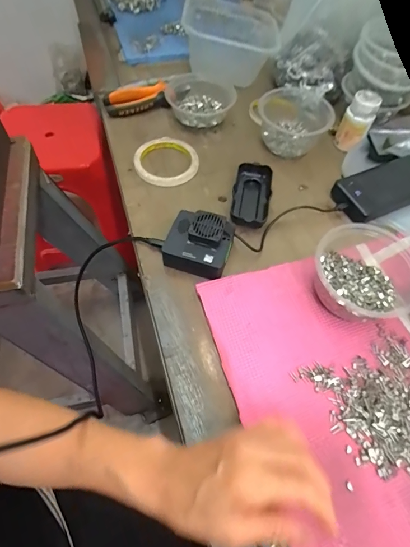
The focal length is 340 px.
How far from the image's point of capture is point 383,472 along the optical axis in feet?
1.03

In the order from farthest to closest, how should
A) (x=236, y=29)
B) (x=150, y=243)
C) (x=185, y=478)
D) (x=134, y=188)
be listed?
(x=236, y=29)
(x=134, y=188)
(x=150, y=243)
(x=185, y=478)

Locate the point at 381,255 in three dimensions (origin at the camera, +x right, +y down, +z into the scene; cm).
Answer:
(23.4, -2.4, 44.8)

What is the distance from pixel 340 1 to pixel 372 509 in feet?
2.23

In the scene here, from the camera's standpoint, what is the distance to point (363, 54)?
1.698ft

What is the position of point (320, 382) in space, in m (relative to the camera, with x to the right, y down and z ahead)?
(0.122, 0.114, 0.356)

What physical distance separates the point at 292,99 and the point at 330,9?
13.4 centimetres

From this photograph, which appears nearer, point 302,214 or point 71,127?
point 302,214

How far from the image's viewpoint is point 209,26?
2.191ft

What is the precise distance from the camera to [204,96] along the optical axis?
22.94 inches

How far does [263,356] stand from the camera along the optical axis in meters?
0.37

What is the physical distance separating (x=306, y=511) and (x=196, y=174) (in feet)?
1.40

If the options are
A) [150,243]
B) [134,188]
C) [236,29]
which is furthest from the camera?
[236,29]

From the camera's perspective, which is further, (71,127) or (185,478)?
(71,127)

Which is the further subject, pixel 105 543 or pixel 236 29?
pixel 236 29

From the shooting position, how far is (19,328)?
566 millimetres

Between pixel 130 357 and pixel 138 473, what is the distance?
0.66 meters

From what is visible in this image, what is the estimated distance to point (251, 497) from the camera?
234 mm

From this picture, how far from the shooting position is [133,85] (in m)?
0.59

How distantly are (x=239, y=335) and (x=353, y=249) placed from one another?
0.20 meters

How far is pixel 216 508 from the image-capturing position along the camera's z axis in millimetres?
237

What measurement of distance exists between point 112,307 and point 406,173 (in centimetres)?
92.4

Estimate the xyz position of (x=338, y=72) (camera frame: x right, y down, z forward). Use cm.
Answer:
(23.3, -35.1, 59.3)
